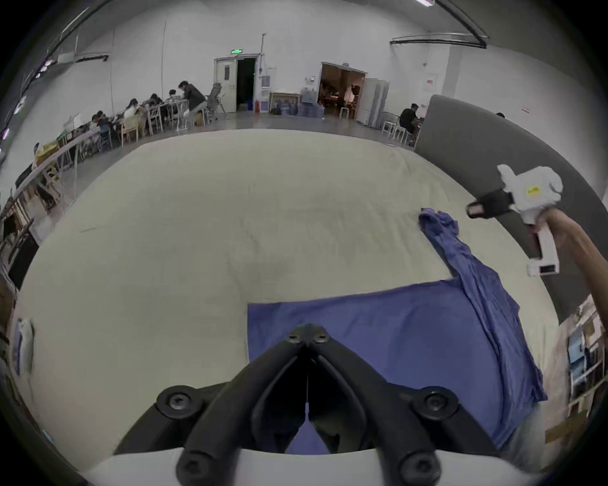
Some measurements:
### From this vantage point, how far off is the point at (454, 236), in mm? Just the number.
396

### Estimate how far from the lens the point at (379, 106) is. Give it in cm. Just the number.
463.5

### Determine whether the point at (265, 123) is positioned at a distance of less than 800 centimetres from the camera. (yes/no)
Yes.

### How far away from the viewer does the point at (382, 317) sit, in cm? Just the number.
23.0

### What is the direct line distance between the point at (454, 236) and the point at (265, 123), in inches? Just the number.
182.4

